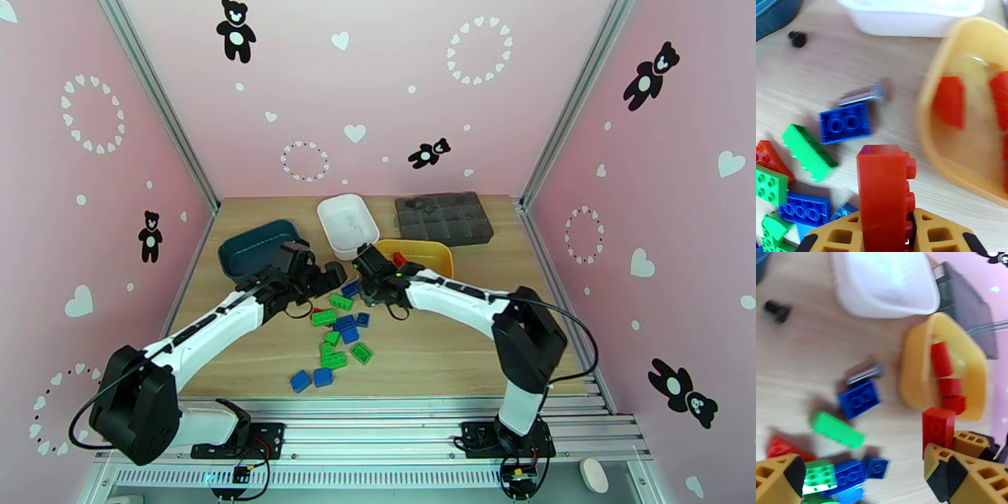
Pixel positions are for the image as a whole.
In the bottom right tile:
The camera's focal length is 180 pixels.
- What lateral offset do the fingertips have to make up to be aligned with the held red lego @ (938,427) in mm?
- right: 63 mm
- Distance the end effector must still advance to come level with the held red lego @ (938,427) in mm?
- roughly 64 mm
